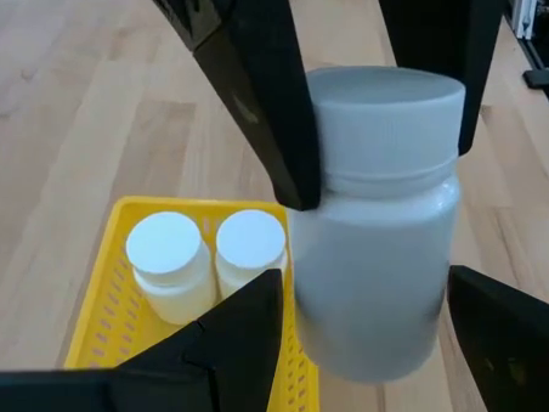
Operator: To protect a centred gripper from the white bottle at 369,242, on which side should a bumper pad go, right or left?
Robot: Right.
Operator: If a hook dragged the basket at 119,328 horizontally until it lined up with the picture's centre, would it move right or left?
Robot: Right.
